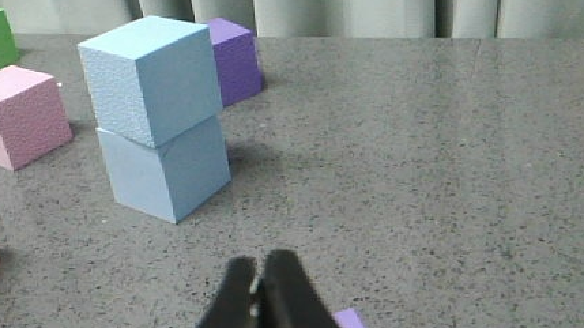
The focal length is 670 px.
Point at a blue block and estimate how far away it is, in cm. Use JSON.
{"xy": [149, 68], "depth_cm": 39.6}
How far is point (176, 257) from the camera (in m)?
0.414
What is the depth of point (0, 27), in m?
0.751
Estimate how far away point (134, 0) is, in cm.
81.8
